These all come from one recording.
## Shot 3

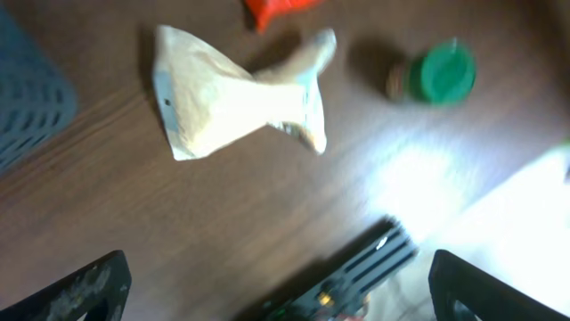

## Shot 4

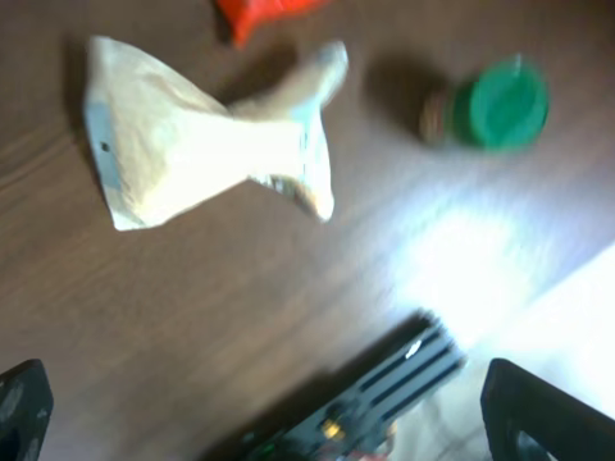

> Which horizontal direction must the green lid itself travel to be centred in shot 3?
Left.
